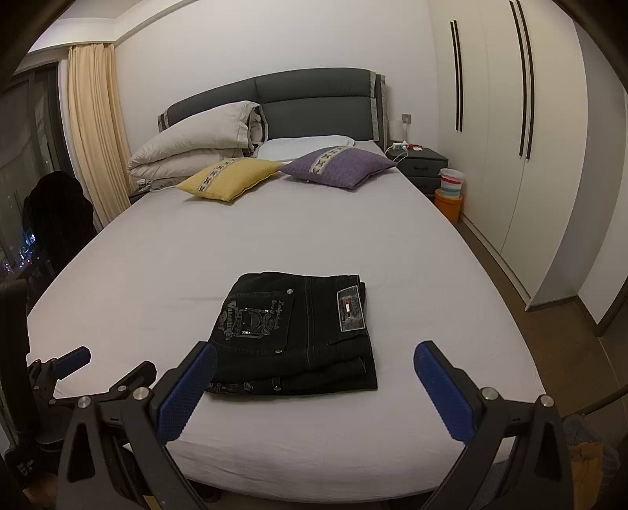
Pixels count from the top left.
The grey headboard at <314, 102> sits 161.5 centimeters from the camera.
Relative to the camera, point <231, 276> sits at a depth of 56.9 centimeters.
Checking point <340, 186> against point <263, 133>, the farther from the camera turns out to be point <263, 133>.
